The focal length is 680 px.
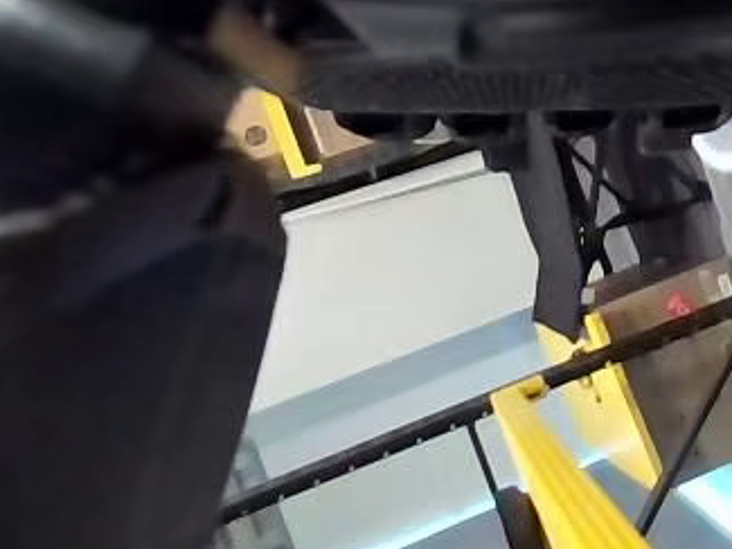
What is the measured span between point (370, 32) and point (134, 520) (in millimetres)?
50

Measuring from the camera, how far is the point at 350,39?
6.0 cm

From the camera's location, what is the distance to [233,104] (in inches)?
2.60

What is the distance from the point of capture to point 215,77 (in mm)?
60

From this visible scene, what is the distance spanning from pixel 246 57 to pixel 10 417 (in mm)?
33

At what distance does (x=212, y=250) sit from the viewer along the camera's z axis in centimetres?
6.6

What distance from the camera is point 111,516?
0.065m

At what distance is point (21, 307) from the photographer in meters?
0.050

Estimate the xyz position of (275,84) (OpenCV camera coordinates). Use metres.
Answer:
(-0.009, -0.018, 0.069)

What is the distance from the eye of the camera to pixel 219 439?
77 millimetres

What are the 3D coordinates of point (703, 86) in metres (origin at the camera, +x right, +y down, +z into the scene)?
(0.034, -0.019, 0.065)

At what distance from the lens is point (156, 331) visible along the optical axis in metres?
0.063

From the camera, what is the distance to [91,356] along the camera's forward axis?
0.189 feet

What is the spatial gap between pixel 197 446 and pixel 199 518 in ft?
0.034

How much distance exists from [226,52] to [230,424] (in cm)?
4.0

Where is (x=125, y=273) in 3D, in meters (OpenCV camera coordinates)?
(-0.019, 0.000, 0.057)
